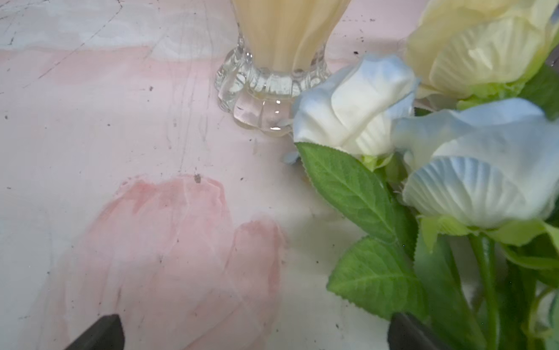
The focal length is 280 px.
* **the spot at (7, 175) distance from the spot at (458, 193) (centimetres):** 23.9
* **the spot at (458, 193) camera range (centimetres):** 12.8
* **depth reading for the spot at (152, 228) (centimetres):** 15.3
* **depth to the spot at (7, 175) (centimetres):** 15.7
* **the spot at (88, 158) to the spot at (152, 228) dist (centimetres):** 6.5
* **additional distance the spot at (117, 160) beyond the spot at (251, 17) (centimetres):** 2.4
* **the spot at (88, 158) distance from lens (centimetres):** 17.0
